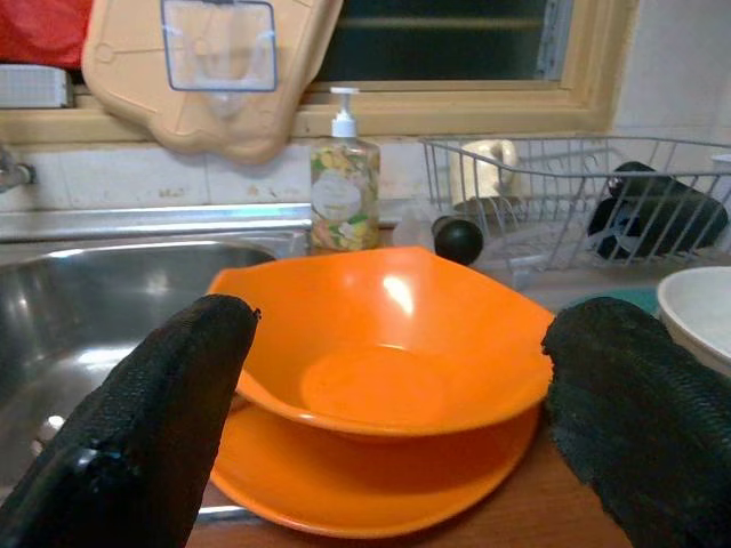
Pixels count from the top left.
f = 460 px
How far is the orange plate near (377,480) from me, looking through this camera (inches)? 8.6 inches
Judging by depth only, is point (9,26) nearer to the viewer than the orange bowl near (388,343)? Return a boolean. False
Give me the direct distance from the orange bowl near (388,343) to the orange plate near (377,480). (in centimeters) 11.7 centimeters
